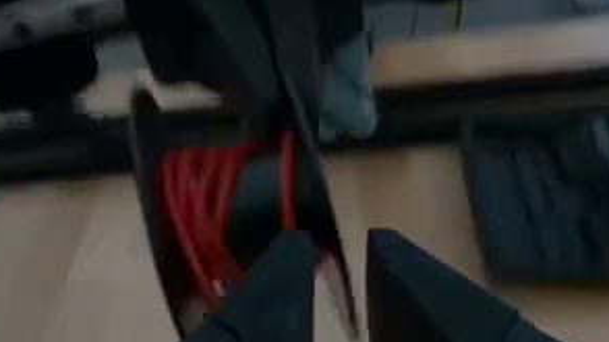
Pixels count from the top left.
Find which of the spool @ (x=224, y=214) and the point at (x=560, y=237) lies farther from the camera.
point at (x=560, y=237)

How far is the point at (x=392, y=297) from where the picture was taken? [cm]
8.8

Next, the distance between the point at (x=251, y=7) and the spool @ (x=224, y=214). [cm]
5.7

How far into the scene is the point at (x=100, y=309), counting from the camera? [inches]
18.1

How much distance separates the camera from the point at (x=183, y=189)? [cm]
14.2

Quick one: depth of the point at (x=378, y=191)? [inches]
20.6

